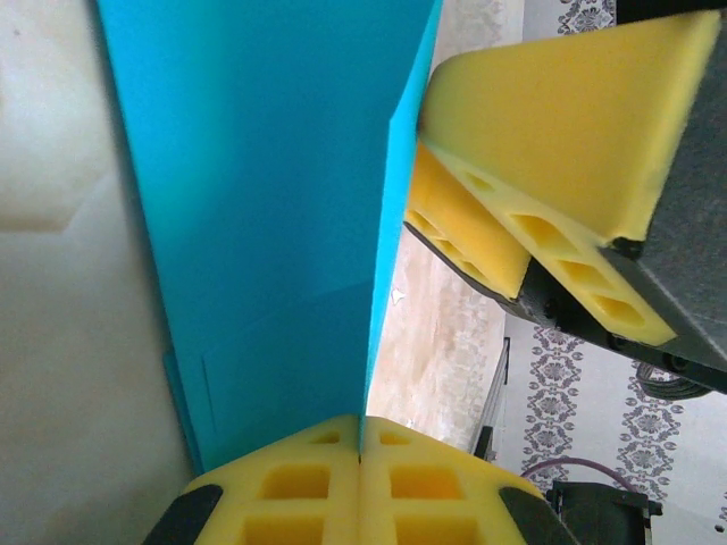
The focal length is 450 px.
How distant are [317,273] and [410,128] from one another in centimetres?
2.9

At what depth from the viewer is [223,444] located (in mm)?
83

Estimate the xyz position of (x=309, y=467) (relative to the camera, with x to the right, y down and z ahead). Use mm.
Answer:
(-7, 31, 72)

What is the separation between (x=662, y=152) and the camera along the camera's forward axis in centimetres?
6.1

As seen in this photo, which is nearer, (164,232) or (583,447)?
(164,232)

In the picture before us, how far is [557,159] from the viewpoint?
0.07 m

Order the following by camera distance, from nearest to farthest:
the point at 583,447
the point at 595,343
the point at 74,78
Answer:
1. the point at 74,78
2. the point at 595,343
3. the point at 583,447

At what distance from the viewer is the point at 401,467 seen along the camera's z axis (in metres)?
0.07

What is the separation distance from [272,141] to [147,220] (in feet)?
0.07

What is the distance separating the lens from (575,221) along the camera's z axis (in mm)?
64

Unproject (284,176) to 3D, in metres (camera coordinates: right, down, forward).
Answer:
(-0.010, -0.015, 0.066)

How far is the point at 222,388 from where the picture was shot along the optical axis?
0.257ft

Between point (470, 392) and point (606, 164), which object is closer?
point (606, 164)

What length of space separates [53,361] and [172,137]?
3.4 cm

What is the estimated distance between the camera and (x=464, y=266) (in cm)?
13.4

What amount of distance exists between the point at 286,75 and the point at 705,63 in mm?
58

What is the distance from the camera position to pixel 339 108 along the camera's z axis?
0.202 ft

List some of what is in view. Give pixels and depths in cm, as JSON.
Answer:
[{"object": "paper", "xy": [273, 227], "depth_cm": 6.9}]
